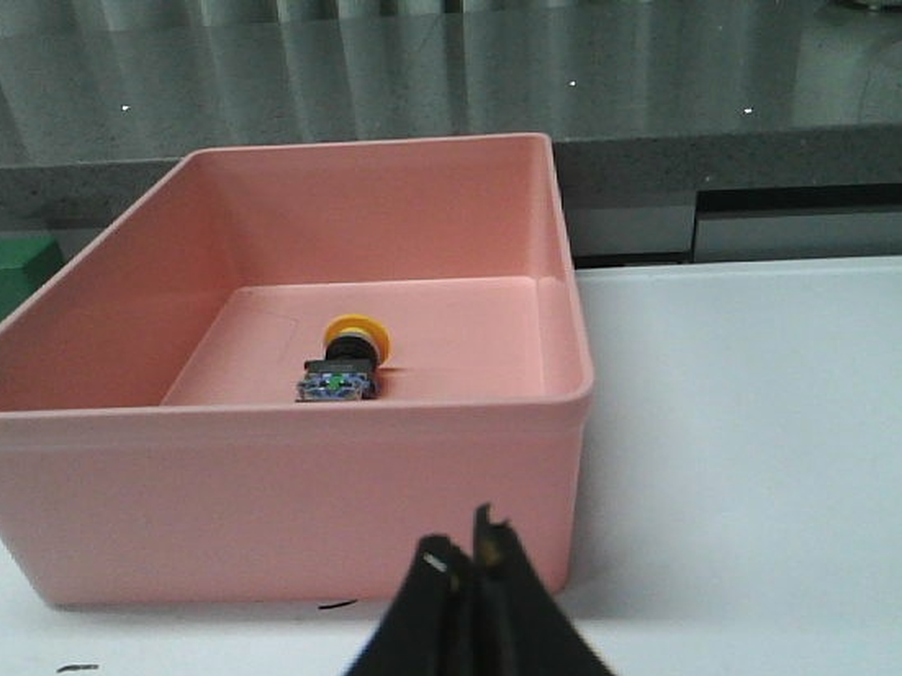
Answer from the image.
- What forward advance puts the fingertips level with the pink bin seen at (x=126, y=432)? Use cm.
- 15.5 cm
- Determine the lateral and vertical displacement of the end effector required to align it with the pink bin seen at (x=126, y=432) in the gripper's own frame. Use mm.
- left: 117 mm and down: 46 mm
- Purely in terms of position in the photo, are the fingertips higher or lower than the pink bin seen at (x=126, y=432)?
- lower
